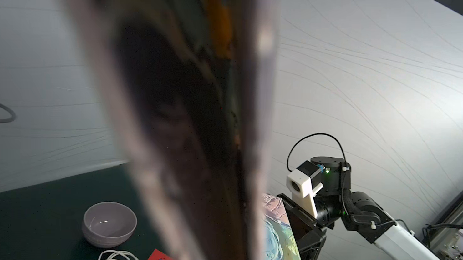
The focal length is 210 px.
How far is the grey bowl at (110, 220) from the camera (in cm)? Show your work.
Real size: about 11.4 cm
Edges: (105, 248), (113, 202)
Size in the image = sqrt((113 - 105)^2 + (248 - 202)^2) = 47 px
Depth = focal length * real size / size in the image = 210 * 11.4 / 47 = 50.9 cm
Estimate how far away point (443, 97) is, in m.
0.610
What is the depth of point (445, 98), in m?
0.610
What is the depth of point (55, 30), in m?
0.426
